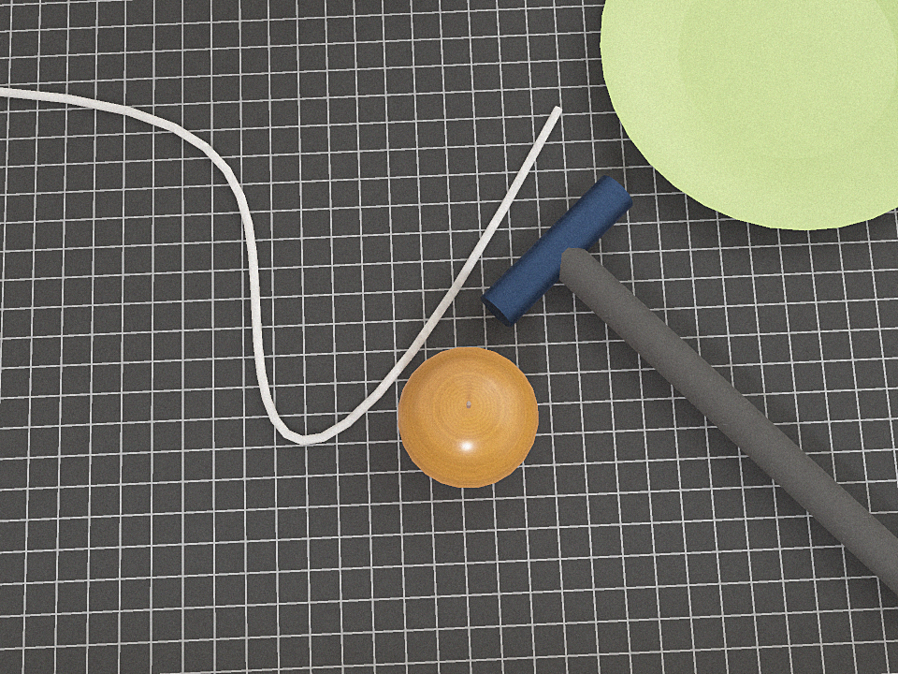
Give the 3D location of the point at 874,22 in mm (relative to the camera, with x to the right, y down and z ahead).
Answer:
(279, -206, 855)

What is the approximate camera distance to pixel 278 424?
0.798 m

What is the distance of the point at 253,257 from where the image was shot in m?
0.821

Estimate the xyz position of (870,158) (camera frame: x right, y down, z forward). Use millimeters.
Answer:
(268, -113, 829)

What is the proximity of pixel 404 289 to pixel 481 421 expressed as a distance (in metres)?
0.130

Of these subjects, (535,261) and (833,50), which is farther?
(833,50)

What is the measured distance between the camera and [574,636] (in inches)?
30.50

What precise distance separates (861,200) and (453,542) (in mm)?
332

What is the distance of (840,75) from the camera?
84.7 centimetres

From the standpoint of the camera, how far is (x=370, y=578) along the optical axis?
2.567ft

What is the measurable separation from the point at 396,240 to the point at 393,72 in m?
0.114

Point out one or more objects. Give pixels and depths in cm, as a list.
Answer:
- hammer [683, 368]: 78.4 cm

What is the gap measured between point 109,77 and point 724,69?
0.402 meters

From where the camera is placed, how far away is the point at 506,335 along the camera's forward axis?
2.673 feet

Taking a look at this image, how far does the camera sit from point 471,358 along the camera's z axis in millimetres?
745

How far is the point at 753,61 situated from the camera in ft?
2.787

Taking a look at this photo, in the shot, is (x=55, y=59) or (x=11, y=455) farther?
(x=55, y=59)

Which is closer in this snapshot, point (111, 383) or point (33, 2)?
point (111, 383)
